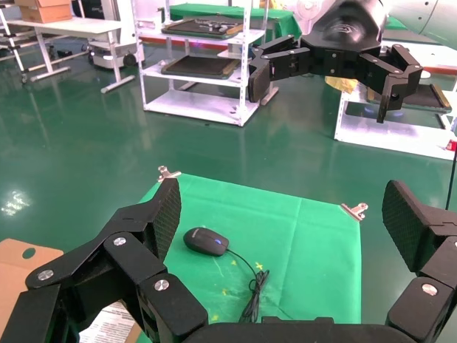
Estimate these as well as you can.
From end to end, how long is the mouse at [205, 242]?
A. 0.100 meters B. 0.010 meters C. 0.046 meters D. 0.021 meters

A

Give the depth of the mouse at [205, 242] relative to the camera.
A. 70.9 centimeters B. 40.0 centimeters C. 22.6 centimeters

A

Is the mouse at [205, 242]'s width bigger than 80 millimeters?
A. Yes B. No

B

